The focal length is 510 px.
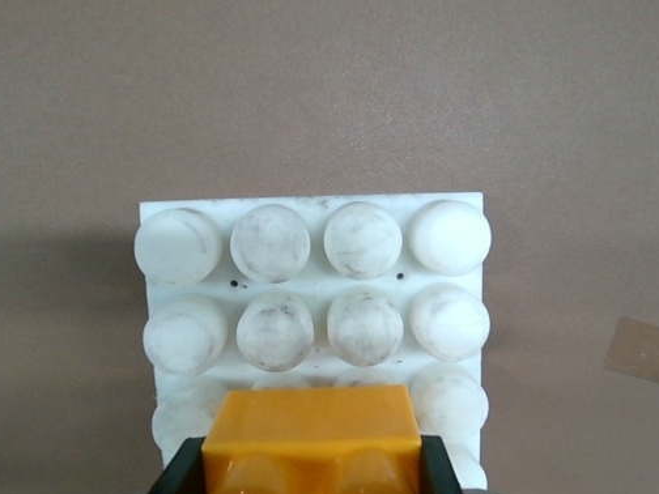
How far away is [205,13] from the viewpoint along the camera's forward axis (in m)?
0.185

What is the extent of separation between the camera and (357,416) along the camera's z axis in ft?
0.493

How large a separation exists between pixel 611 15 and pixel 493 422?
0.550 feet

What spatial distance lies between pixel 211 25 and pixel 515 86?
0.115 m

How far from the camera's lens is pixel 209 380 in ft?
0.617

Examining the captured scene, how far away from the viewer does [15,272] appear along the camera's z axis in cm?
19.3

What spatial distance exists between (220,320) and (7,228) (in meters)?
0.088

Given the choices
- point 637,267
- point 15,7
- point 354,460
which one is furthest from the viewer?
point 637,267

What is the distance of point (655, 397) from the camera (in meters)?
0.210

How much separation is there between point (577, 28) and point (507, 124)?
0.145 feet

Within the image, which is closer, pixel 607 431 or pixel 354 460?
pixel 354 460

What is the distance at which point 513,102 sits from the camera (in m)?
0.193

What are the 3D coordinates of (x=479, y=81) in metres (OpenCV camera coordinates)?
(0.057, -0.062, 0.192)

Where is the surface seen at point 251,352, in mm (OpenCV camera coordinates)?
(-27, 37, 178)

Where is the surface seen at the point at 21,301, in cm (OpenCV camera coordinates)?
(-11.7, 2.1, 19.5)

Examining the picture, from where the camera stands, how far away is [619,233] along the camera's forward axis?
20.1 cm

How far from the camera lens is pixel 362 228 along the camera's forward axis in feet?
0.570

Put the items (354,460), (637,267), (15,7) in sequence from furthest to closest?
1. (637,267)
2. (15,7)
3. (354,460)

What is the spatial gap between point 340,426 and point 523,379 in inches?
3.93

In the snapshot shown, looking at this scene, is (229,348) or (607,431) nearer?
(229,348)

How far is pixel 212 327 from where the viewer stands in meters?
0.179

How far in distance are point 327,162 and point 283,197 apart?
0.071ft

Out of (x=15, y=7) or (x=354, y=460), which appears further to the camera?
(x=15, y=7)
